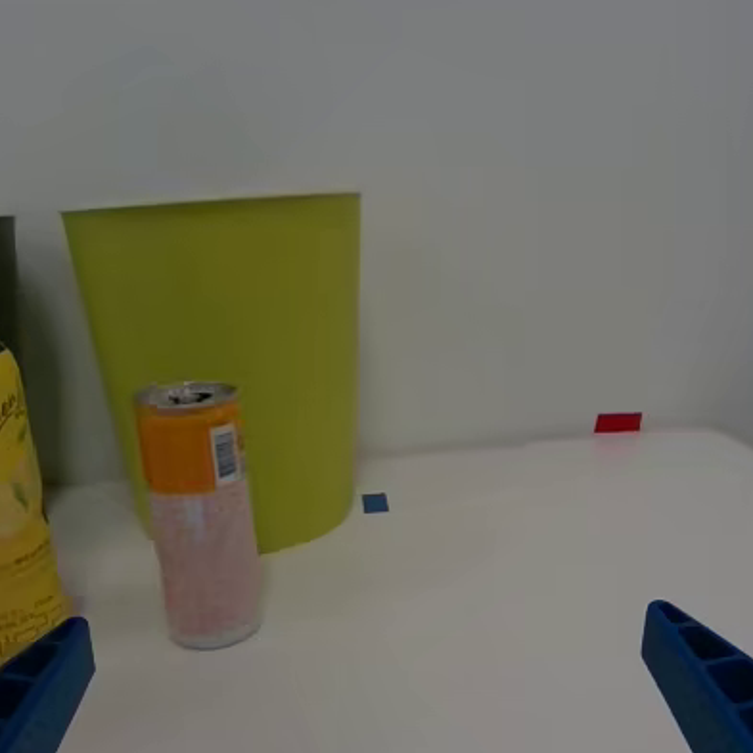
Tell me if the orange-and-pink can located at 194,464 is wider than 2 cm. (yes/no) Yes.
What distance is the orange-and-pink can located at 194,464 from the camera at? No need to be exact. Estimated at 36 cm.
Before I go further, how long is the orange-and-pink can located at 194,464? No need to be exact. Roughly 14 cm at its longest.
